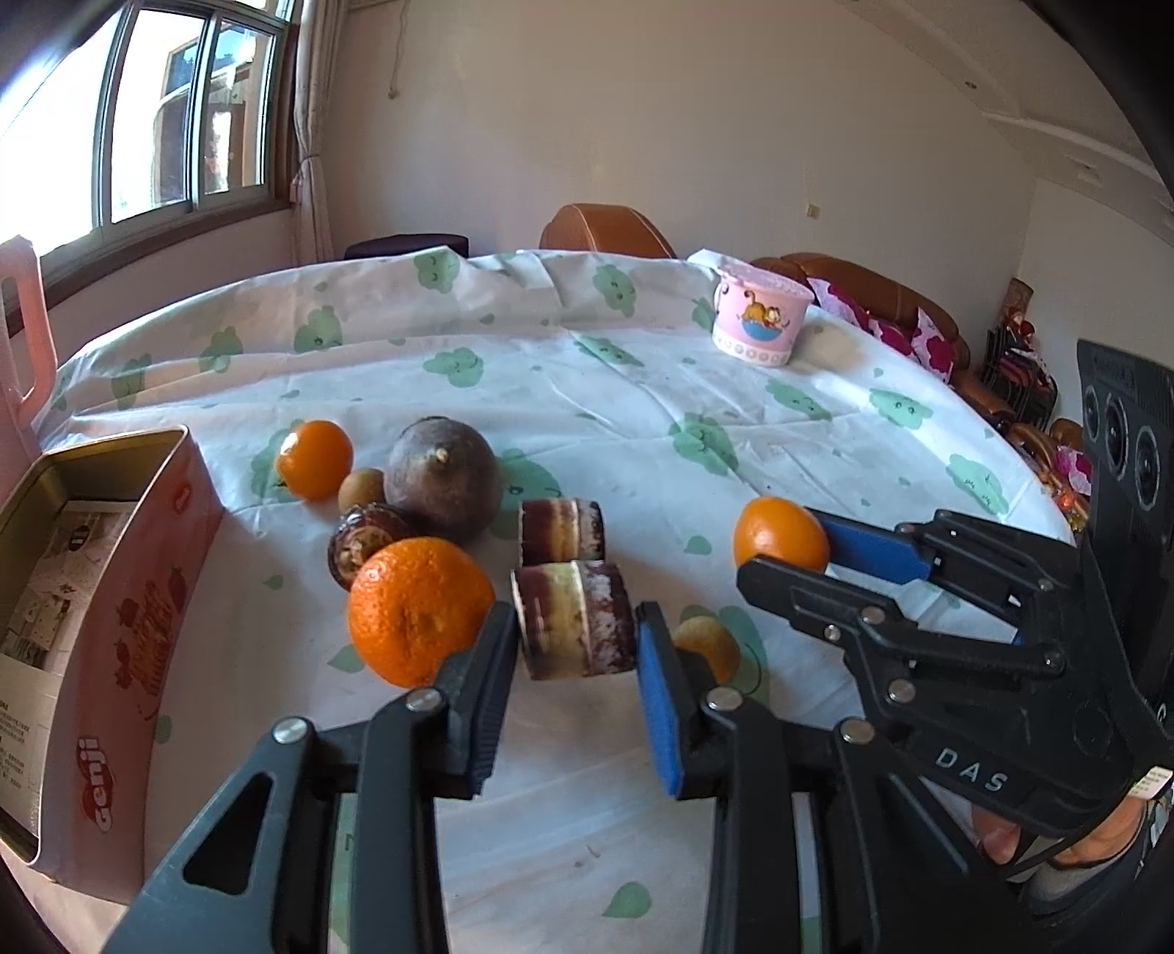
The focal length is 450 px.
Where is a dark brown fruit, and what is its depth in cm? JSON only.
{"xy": [442, 478], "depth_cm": 15.2}
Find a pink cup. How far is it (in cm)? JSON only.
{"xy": [760, 306], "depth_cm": 36.2}
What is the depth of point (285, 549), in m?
0.161
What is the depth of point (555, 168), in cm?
185.6
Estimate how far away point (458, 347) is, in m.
0.326
